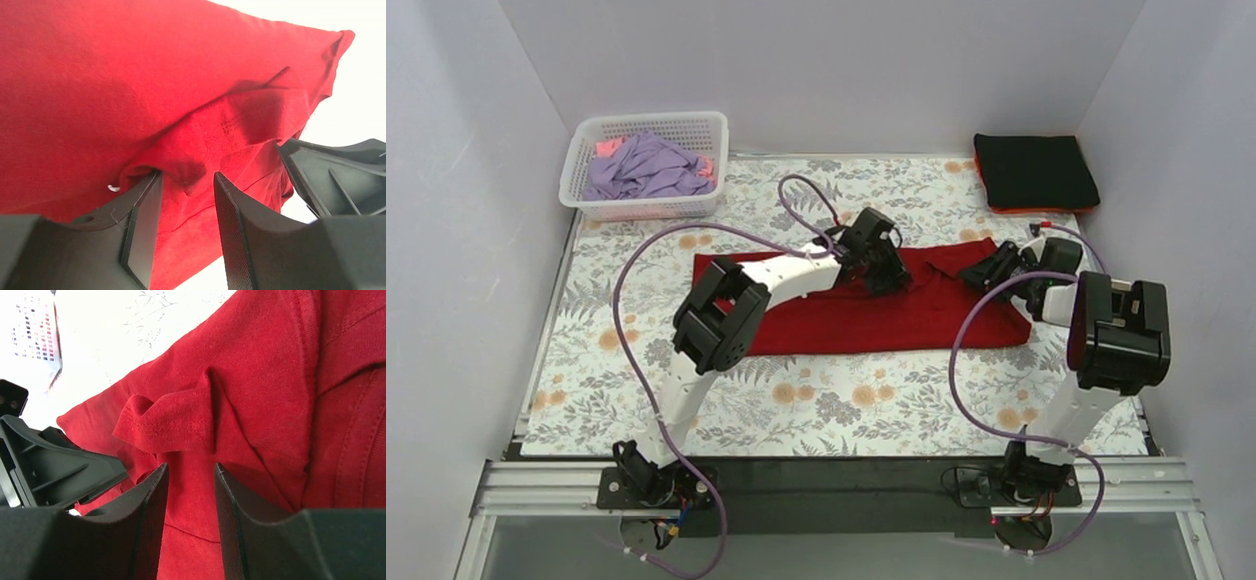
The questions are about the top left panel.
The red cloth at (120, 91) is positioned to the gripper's left.
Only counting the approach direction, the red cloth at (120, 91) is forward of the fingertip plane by 0.009 m.
